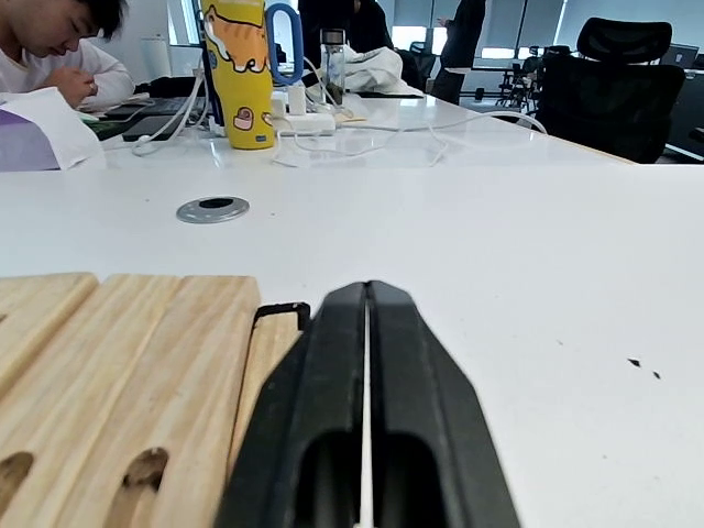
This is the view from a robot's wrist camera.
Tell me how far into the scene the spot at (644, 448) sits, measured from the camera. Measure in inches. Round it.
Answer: The camera is 5 inches from the spot at (644, 448).
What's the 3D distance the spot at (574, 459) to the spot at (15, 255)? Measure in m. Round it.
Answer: Roughly 0.35 meters in a straight line.
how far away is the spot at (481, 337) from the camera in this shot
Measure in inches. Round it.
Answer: Looks like 7 inches.
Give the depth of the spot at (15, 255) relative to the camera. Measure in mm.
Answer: I'd estimate 237 millimeters.
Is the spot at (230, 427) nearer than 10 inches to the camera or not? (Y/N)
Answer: Y.
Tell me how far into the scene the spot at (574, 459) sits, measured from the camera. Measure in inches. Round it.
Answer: Roughly 5 inches.
